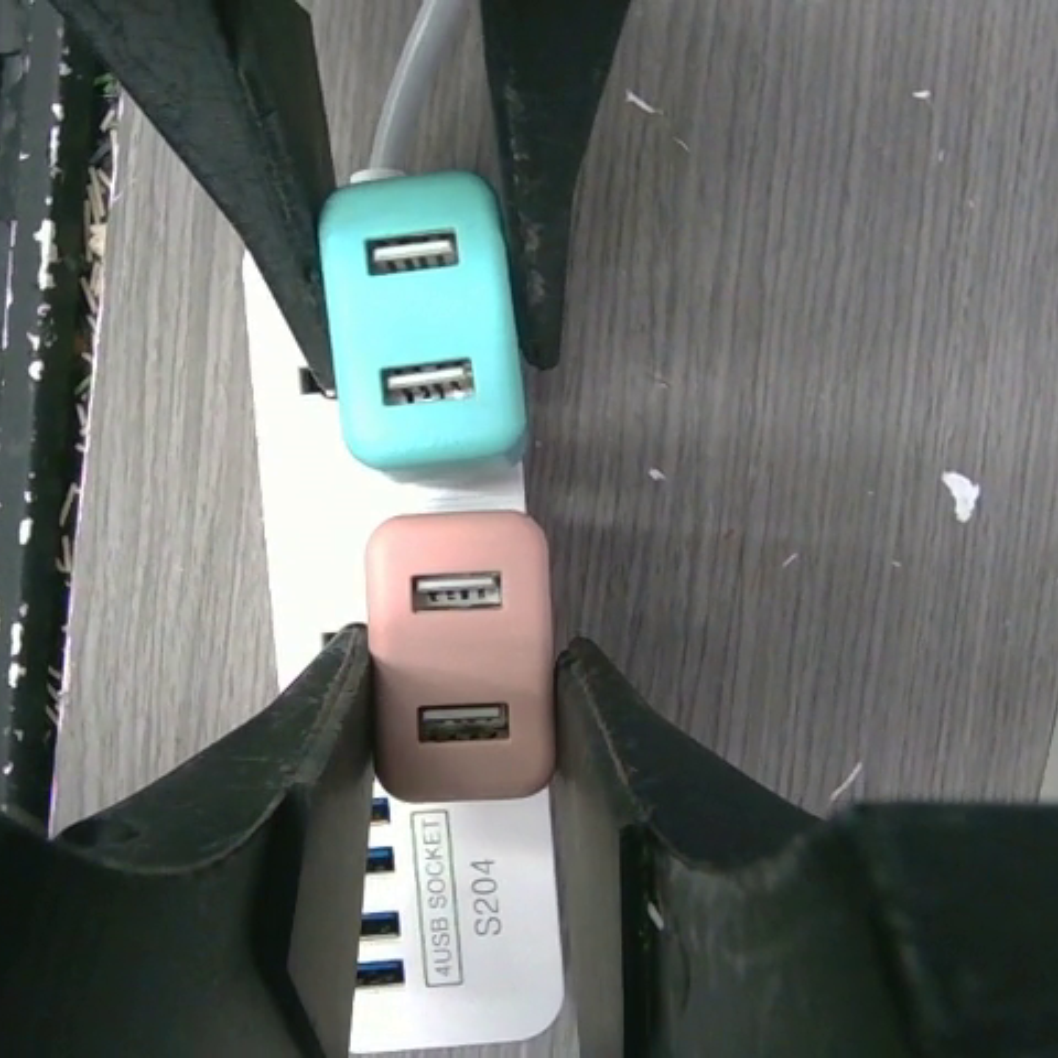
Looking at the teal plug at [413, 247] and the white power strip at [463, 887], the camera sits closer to the teal plug.
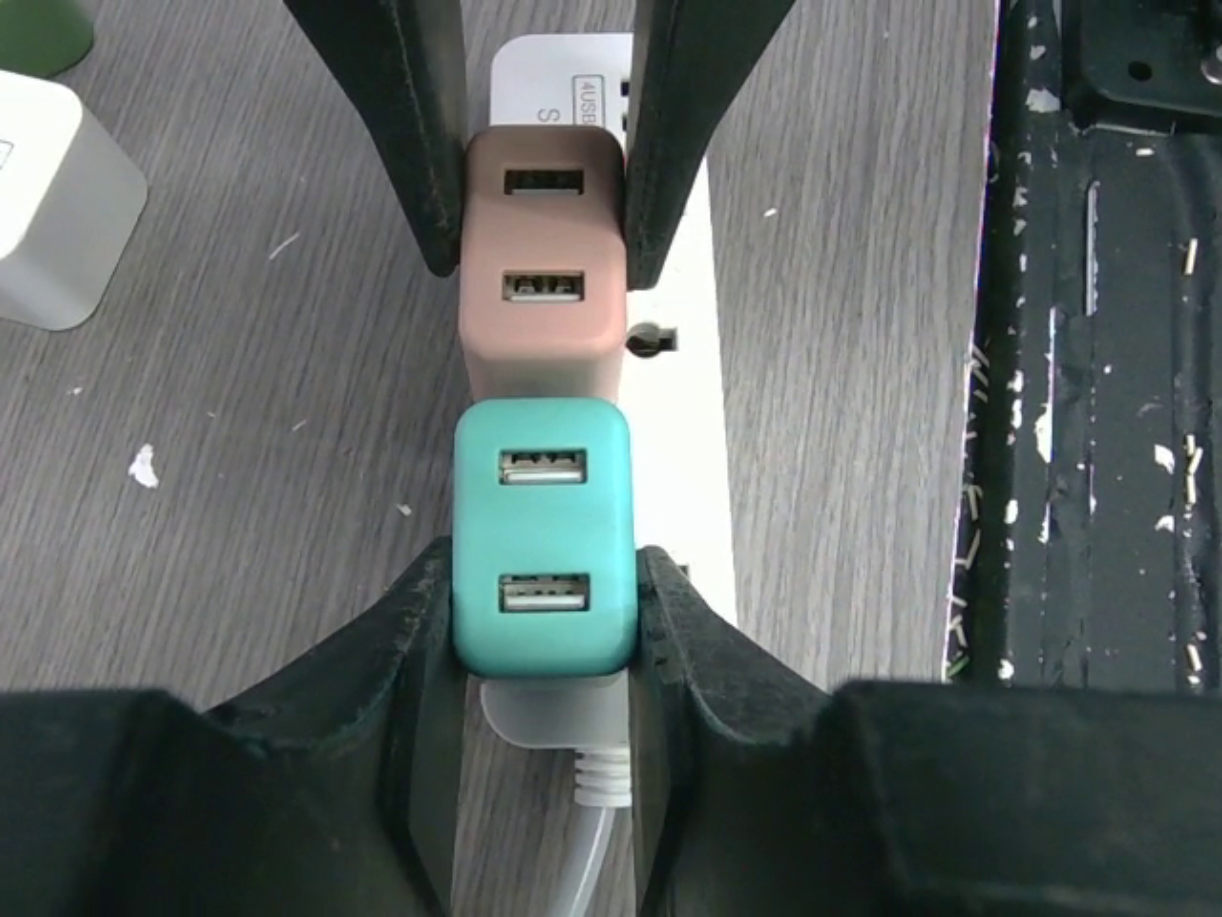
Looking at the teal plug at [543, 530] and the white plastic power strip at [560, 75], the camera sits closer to the teal plug.
